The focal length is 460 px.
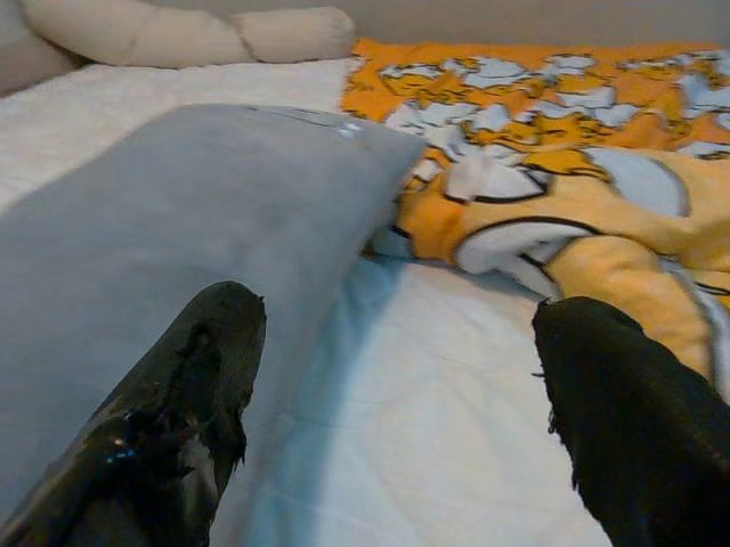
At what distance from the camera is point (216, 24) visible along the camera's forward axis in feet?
3.668

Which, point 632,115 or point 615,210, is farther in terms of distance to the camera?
point 632,115

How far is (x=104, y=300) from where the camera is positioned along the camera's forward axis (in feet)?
0.658

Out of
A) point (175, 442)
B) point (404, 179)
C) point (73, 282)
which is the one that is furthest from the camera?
point (404, 179)

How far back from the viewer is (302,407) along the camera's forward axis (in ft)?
1.035

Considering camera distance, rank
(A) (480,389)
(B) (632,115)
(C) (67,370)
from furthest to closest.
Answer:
(B) (632,115), (A) (480,389), (C) (67,370)

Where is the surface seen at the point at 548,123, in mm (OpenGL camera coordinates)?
(275, 221, -687)

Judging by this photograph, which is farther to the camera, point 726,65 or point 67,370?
point 726,65

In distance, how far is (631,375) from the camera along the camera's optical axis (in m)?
0.069

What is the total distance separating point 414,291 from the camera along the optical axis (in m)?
0.404

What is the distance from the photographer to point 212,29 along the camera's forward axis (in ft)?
3.630

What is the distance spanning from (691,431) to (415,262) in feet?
1.243

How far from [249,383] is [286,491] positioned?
0.210m

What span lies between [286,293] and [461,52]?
0.974 meters

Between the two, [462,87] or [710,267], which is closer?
[710,267]

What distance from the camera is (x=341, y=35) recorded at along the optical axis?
1.099 metres

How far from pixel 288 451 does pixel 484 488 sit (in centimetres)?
12.0

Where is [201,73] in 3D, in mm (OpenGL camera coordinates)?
(-365, 445, -1033)

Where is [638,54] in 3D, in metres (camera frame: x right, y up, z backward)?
(0.599, 0.475, -1.000)

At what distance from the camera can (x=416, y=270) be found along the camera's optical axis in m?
0.427

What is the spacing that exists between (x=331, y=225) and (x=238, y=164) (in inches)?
2.80

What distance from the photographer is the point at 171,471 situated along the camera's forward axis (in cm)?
6.0
